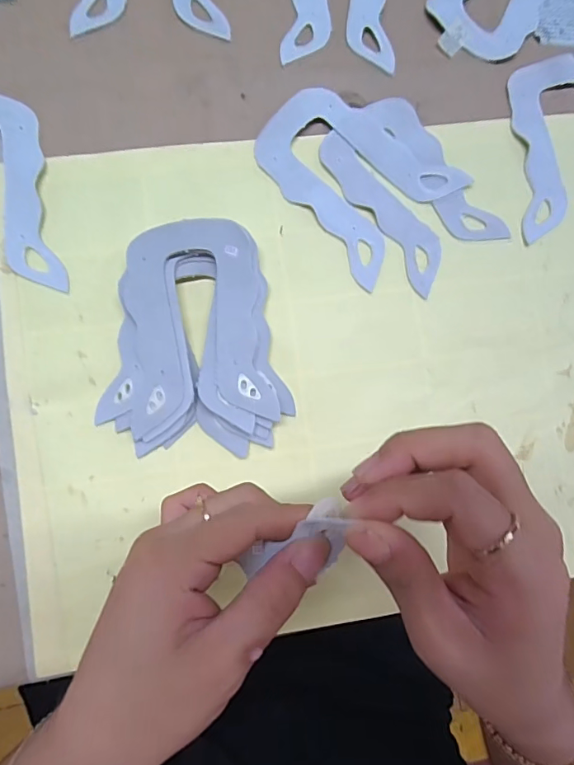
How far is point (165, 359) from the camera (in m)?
0.274
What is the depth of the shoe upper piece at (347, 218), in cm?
30.8
